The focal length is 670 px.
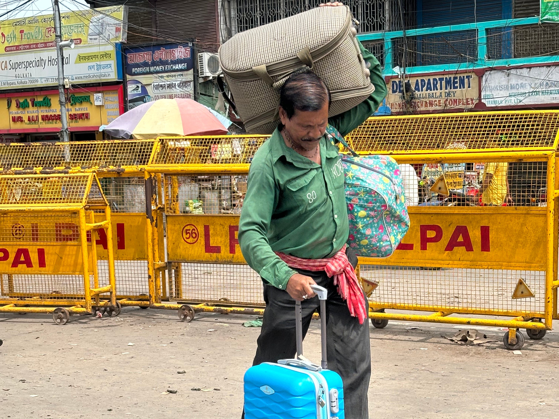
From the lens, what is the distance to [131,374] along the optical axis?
505cm

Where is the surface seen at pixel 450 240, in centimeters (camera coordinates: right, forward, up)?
(148, 578, -27)

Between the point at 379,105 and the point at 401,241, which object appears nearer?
the point at 379,105

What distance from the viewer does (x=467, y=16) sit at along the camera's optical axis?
1848cm

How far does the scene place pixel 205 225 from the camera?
6.73 m

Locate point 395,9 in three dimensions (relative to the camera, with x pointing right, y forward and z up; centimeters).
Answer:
(328, 1891, 564)

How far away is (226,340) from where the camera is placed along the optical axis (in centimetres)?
603

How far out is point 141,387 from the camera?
475 centimetres

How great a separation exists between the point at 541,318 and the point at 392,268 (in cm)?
162

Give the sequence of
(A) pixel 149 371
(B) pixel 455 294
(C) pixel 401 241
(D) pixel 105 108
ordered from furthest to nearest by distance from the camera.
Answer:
(D) pixel 105 108, (B) pixel 455 294, (C) pixel 401 241, (A) pixel 149 371

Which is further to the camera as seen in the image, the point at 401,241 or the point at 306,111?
the point at 401,241

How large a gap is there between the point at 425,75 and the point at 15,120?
1521 cm

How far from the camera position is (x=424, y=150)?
19.6ft

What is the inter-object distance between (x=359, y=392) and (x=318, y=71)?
56.3 inches

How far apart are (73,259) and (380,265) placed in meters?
3.16

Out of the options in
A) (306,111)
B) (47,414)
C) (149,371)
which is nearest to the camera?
(306,111)

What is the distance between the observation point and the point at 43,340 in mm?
6262

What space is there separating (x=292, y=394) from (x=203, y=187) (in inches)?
180

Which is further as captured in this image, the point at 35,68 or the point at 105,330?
the point at 35,68

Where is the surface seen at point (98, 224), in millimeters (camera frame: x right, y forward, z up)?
(-1828, 6781, -155)

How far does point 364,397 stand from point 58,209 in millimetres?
4626

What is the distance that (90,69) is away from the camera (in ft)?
76.5

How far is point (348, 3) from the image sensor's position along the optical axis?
1958cm
